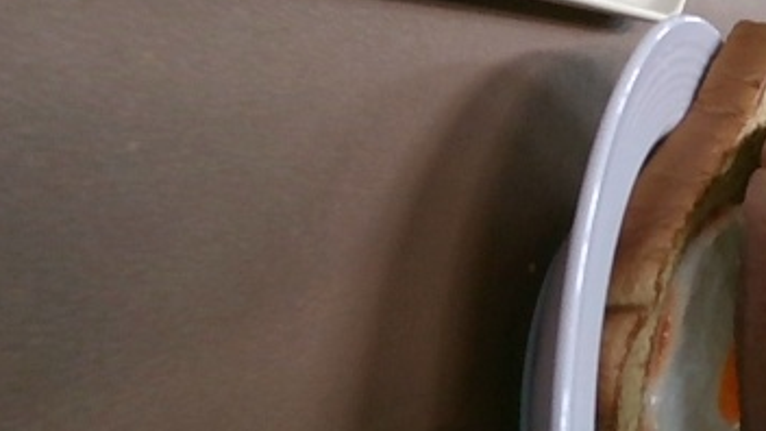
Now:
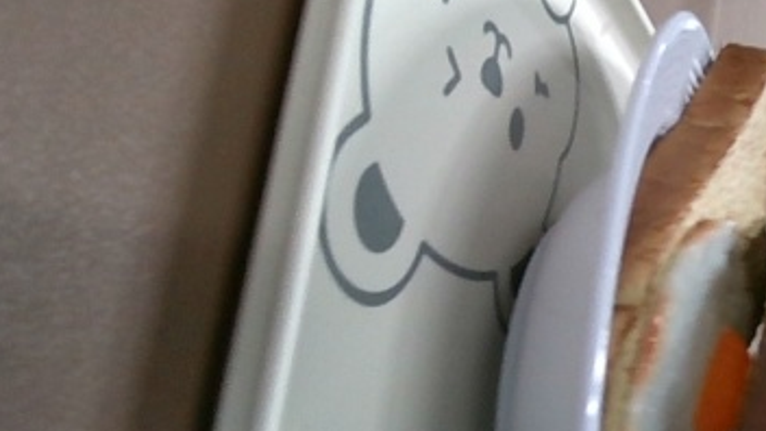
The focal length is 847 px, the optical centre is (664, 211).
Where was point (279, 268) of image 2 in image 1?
out of view
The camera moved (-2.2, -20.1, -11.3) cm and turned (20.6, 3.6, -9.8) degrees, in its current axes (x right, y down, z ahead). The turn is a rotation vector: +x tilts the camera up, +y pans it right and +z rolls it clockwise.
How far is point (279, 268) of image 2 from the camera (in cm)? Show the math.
Match in image 1: out of view, so can't triangulate
Estimated depth ≈ 12.2 cm
